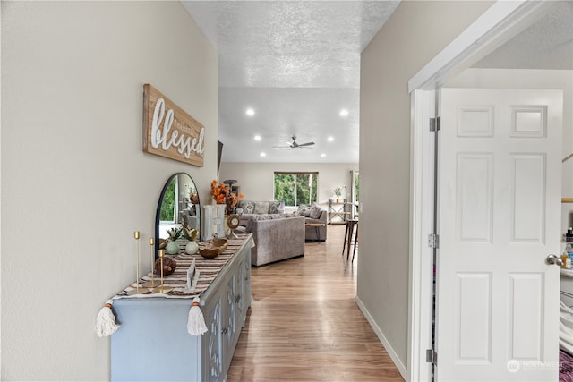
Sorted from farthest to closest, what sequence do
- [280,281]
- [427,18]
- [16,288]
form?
[280,281]
[427,18]
[16,288]

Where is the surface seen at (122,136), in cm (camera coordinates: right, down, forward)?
(-86, -29, 142)

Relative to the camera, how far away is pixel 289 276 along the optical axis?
4.21 metres

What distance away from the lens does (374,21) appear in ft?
7.80

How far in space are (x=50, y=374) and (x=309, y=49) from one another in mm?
3128

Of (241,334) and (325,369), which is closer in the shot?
(325,369)

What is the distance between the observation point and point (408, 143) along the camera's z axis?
6.41ft

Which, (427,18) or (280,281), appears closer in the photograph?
(427,18)

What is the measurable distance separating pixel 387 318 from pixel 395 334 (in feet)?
0.58

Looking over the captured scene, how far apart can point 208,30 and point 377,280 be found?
2.85 metres

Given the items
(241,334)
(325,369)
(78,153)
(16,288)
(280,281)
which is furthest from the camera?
(280,281)

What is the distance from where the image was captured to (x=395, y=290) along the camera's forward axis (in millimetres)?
2162

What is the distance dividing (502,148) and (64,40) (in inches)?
95.3

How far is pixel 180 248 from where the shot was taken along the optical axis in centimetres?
210

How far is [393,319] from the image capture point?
218cm

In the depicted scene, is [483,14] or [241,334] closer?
[483,14]

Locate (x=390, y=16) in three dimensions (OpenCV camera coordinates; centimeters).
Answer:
(87, -146, 227)

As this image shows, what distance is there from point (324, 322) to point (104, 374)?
78.1 inches

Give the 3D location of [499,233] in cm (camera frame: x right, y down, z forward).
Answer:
(139, 28, 177)

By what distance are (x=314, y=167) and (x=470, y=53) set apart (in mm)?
9944

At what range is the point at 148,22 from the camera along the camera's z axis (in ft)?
5.41

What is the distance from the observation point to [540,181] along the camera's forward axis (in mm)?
1750

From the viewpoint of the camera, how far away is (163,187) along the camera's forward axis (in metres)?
1.89
